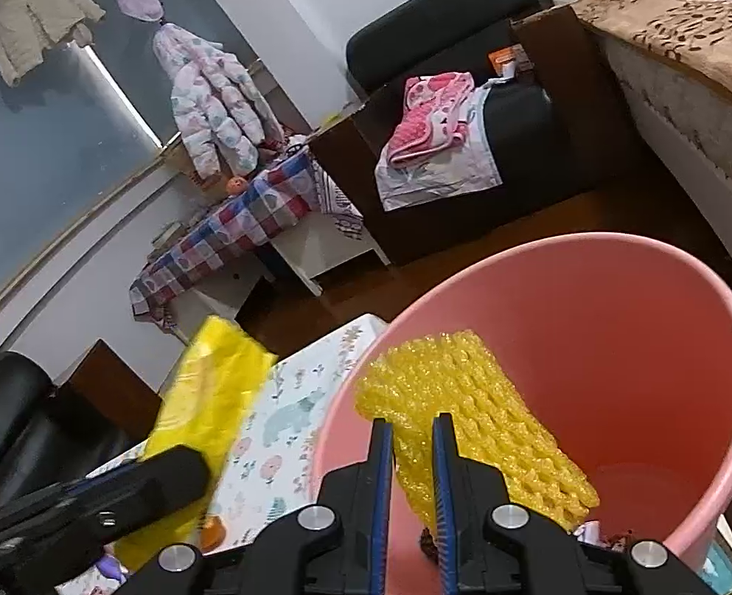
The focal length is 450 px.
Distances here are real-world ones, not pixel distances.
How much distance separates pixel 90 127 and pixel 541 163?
2322 mm

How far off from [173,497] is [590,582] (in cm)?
11.9

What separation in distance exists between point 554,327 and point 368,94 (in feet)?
5.609

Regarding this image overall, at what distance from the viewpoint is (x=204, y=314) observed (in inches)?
83.00

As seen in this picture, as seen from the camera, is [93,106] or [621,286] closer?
[621,286]

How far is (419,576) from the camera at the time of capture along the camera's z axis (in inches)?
6.41

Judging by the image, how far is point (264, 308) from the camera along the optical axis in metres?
2.206

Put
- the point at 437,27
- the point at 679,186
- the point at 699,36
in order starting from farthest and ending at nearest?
1. the point at 437,27
2. the point at 679,186
3. the point at 699,36

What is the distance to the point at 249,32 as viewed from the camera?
1.772 meters

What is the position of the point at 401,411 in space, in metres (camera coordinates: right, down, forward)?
(0.010, 0.031, 0.123)

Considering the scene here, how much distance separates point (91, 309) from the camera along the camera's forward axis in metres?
1.900

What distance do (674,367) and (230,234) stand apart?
5.545ft

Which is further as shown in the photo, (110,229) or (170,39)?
(110,229)

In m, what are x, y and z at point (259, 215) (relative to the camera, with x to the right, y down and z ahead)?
(-0.395, -0.300, 1.627)

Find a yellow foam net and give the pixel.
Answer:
(466, 417)

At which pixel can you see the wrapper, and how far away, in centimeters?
[208, 395], 14.7 centimeters

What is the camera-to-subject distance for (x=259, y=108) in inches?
70.63

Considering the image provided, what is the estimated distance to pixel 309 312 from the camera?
1837 mm

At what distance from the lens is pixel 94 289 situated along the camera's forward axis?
6.374ft
